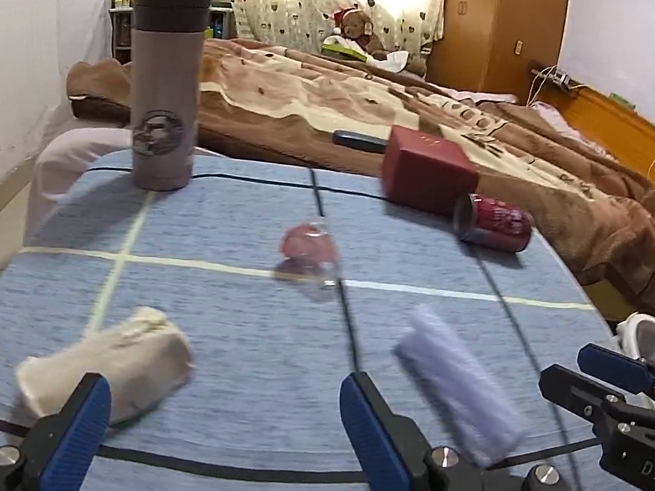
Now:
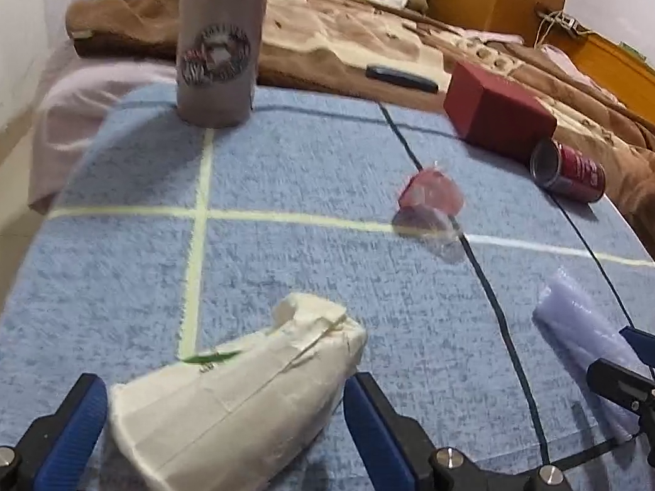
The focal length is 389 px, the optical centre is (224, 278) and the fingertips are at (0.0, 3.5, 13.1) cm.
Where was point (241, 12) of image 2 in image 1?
[176, 99]
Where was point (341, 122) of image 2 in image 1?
[265, 186]
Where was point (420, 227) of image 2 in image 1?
[297, 273]
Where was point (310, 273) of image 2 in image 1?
[186, 302]
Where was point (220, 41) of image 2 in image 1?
[158, 123]
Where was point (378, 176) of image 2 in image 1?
[279, 232]
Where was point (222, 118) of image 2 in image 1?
[164, 184]
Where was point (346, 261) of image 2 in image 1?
[219, 296]
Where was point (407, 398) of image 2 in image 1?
[234, 395]
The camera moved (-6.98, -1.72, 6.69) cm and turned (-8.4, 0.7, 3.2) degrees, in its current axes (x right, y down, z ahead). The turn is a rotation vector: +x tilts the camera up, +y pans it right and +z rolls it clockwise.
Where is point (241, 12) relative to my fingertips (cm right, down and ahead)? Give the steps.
Same point in image 1: (176, 99)
Lens distortion: too large to triangulate
Depth ≈ 22.3 cm
Right of the camera ≈ 1.2 cm
Down from the camera ≈ -18.4 cm
Offset = (right, down, depth) - fingertips = (1.2, -18.4, 22.3) - (0.0, 3.5, 13.1) = (1.2, -21.9, 9.2) cm
Would closing now pinch that exact spot? no
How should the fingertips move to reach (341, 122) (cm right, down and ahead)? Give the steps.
Same point in image 1: (265, 186)
Lens distortion: too large to triangulate
Depth ≈ 30.8 cm
Right of the camera ≈ 10.1 cm
Down from the camera ≈ -13.6 cm
Offset = (right, down, depth) - fingertips = (10.1, -13.6, 30.8) - (0.0, 3.5, 13.1) = (10.1, -17.1, 17.7) cm
Would closing now pinch that exact spot? no
